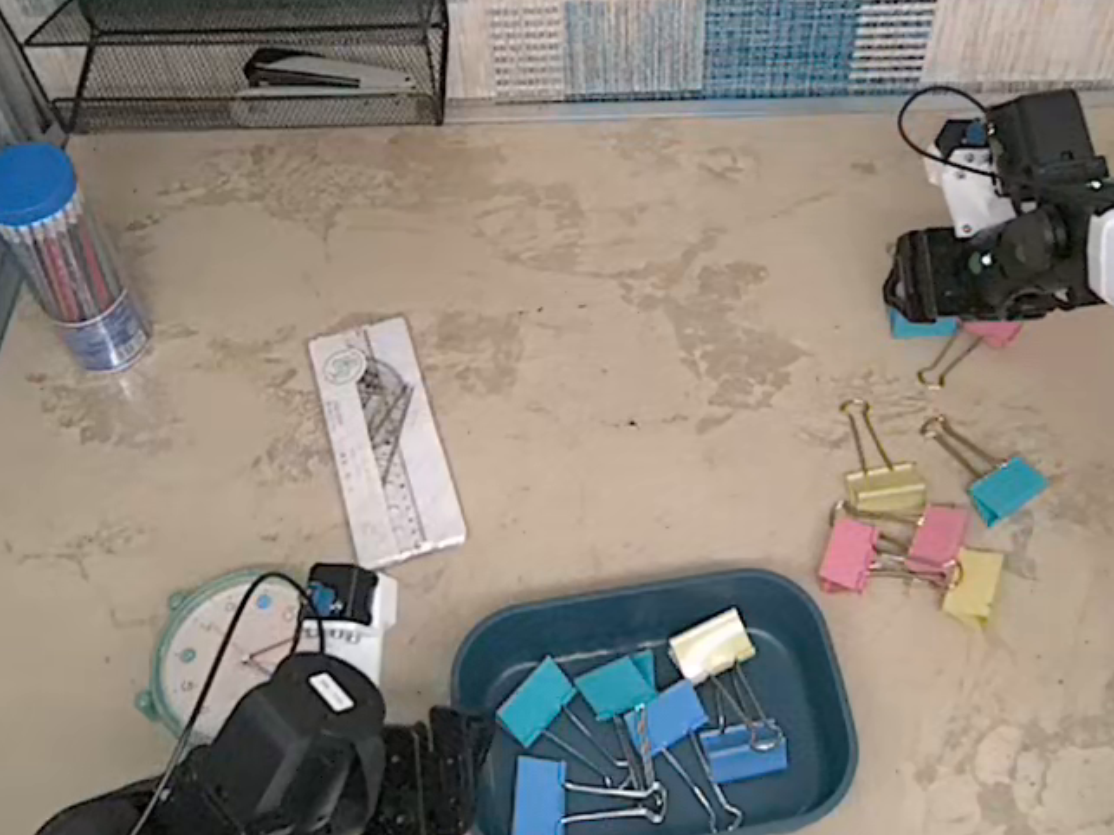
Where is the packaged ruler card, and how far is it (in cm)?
(402, 501), 97.2 cm
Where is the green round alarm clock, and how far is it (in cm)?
(215, 631), 89.2 cm
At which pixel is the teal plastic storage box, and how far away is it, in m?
(617, 718), 0.855 m
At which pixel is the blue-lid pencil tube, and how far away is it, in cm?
(32, 194), 91.5 cm
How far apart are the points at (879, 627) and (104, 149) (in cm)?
79.5
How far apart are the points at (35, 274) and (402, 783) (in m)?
0.479
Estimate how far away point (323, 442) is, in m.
1.010
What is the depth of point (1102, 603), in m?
0.921
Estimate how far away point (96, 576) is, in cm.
95.0
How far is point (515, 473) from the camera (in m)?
0.998
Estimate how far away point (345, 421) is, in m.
1.016
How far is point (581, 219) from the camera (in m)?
1.150
